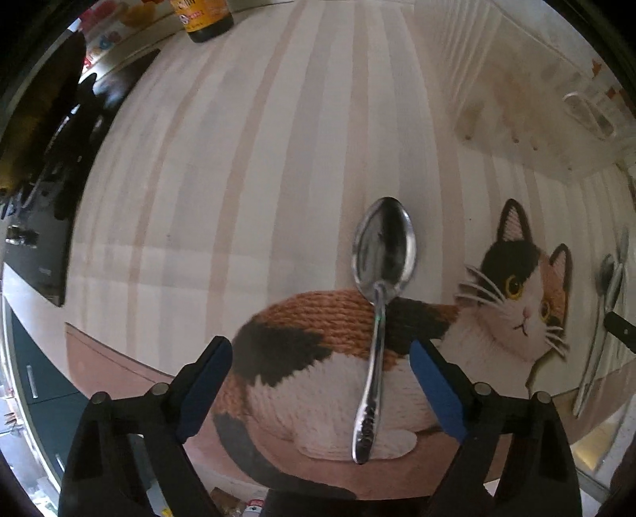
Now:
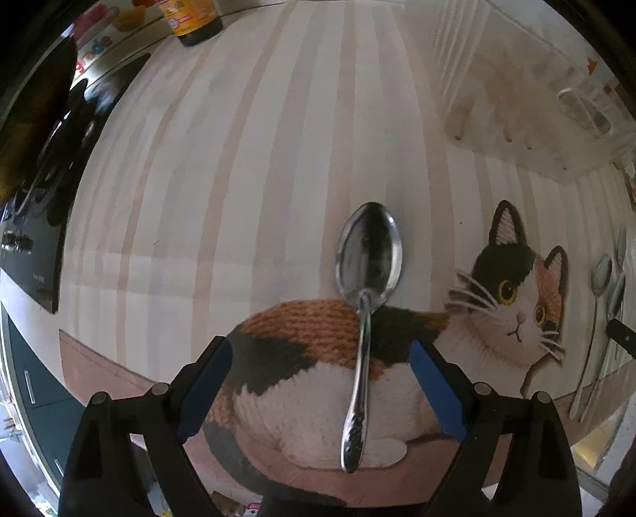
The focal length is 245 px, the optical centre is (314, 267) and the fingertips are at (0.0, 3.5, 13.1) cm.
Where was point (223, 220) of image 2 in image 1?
[238, 214]
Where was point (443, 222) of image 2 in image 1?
[453, 218]
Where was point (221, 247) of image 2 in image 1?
[237, 240]
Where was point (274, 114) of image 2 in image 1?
[289, 112]
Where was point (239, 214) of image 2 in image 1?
[256, 208]
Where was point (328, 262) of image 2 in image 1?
[344, 254]
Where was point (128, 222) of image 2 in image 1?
[140, 215]
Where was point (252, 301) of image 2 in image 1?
[269, 292]
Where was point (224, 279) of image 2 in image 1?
[240, 271]
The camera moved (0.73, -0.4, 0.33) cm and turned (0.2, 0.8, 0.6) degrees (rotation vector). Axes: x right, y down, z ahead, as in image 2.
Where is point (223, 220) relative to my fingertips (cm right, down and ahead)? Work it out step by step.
Same point in image 1: (238, 214)
Lens distortion: too large to triangulate
Depth ≈ 14.8 cm
Right of the camera ≈ -5.9 cm
Down from the camera ≈ -3.1 cm
Offset = (right, down, depth) - fingertips = (-5.9, -3.1, 14.8) - (0.0, 3.5, 13.1) = (-5.9, -6.6, 1.7) cm
Between the fingers? no
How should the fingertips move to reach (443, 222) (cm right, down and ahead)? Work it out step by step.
Same point in image 1: (453, 218)
Lens distortion: too large to triangulate
Depth ≈ 13.4 cm
Right of the camera ≈ 7.9 cm
Down from the camera ≈ -2.8 cm
Offset = (right, down, depth) - fingertips = (7.9, -2.8, 13.4) - (0.0, 3.5, 13.1) = (7.9, -6.3, 0.3) cm
Between the fingers? no
